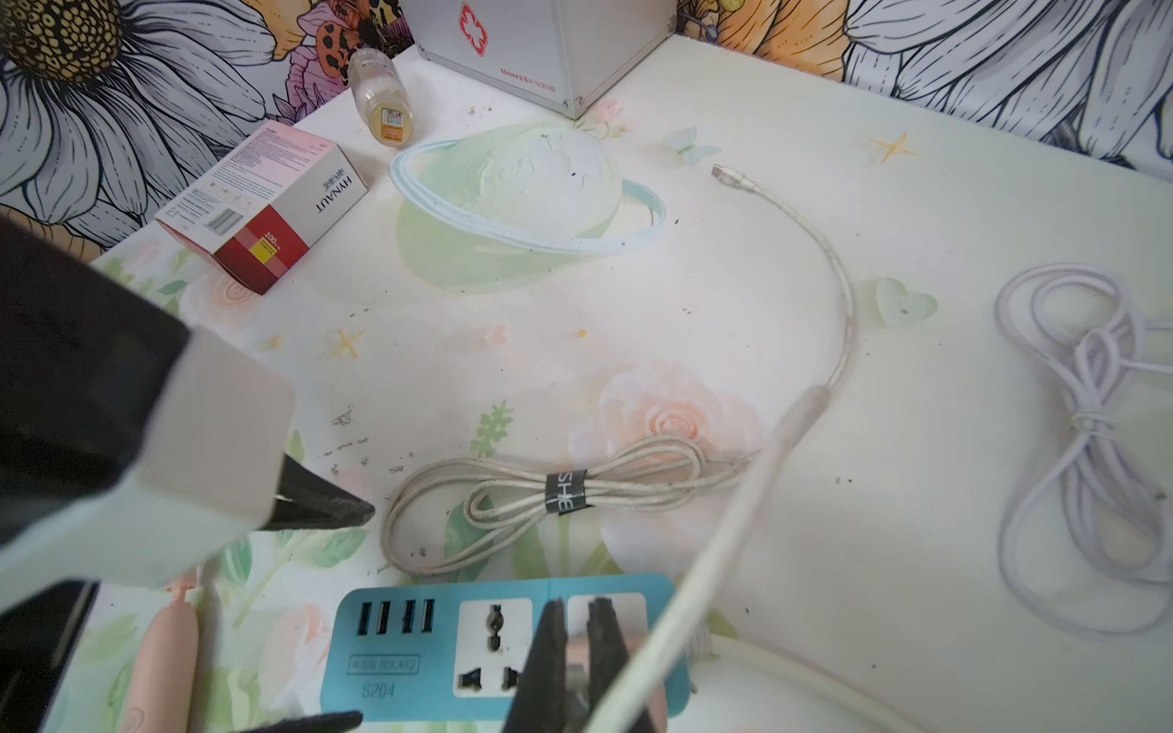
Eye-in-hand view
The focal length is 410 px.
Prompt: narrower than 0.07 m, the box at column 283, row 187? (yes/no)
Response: No

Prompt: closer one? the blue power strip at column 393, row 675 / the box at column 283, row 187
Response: blue power strip

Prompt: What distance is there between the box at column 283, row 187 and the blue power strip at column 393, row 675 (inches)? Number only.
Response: 13.4

